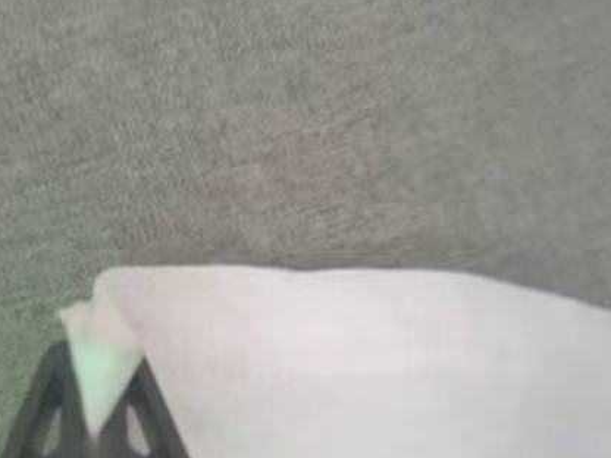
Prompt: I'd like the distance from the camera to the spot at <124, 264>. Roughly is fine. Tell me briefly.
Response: In this image, the depth of the spot at <124, 264> is roughly 12 centimeters.

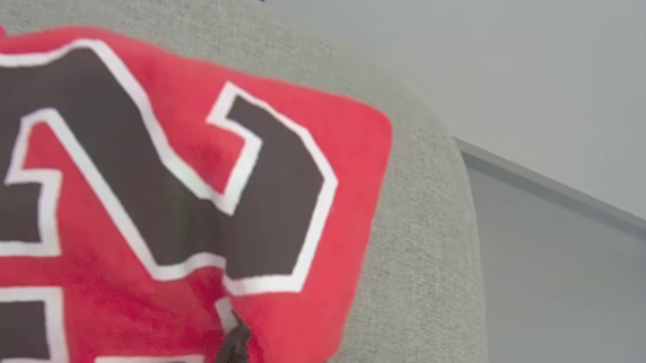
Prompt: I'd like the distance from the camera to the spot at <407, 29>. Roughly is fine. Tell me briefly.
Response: In this image, the depth of the spot at <407, 29> is roughly 58 centimeters.

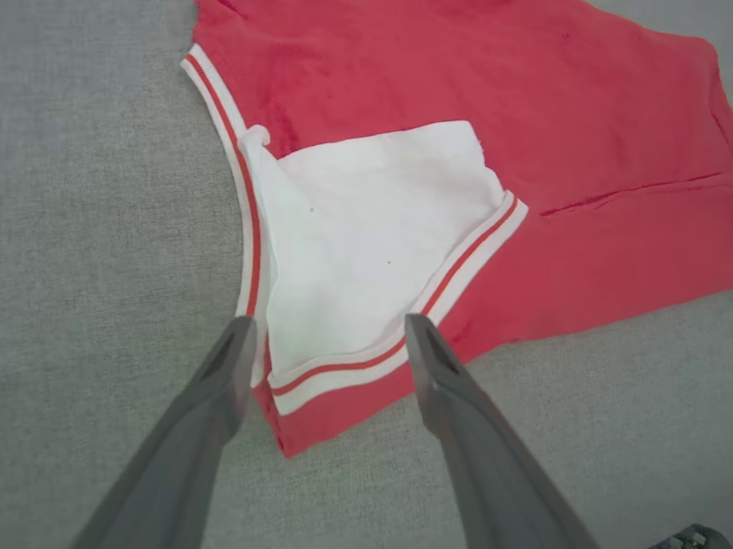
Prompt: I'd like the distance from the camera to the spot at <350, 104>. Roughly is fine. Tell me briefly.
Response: In this image, the depth of the spot at <350, 104> is roughly 22 centimeters.

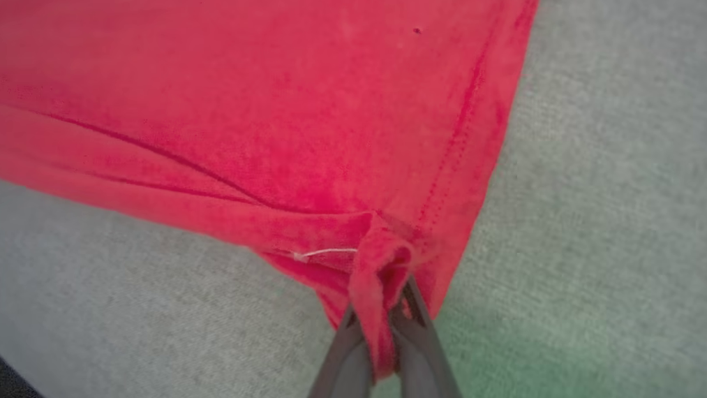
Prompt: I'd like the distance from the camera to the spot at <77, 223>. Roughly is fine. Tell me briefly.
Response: In this image, the depth of the spot at <77, 223> is roughly 16 centimeters.

